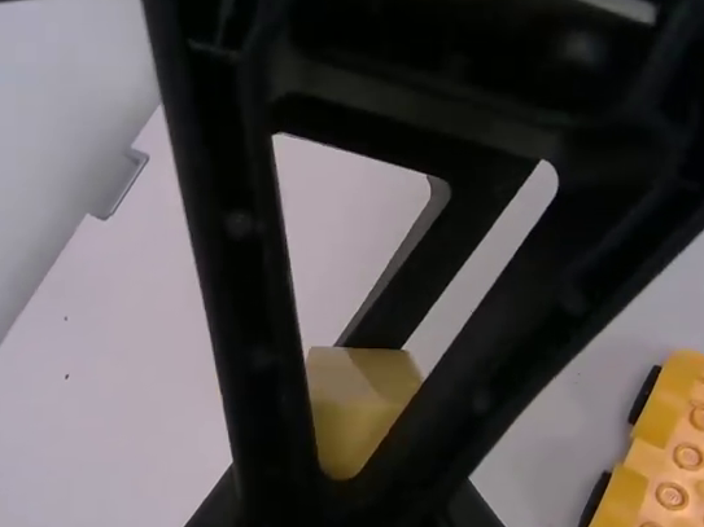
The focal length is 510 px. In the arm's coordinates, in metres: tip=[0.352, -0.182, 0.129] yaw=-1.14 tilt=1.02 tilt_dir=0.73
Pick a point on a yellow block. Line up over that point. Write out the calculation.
Yellow block: pixel (355, 407)
Spot straight below the gripper: (496, 507)
Error right in the picture ≈ 0.015 m, after correcting for the viewing angle (in raw pixels, the point is left of the landing spot)
Error up in the picture ≈ 0.002 m
Picture right, in the arm's axes = (cos(yaw), sin(yaw)) = (cos(-1.14), sin(-1.14)) = (0.418, -0.909)
Picture up, in the arm's axes = (-sin(yaw), cos(yaw)) = (0.909, 0.418)
Move = error right × picture right + error up × picture up = 0.015 × (0.418, -0.909) + 0.002 × (0.909, 0.418) = (0.008, -0.013) m
New position = tip + move = (0.352, -0.182) + (0.008, -0.013) = (0.360, -0.195) m
Length of the move = √(0.008² + (-0.013)²) = 0.015 m
Lined up to begin with (within 0.02 m)? 0.015 < 0.02, so yes
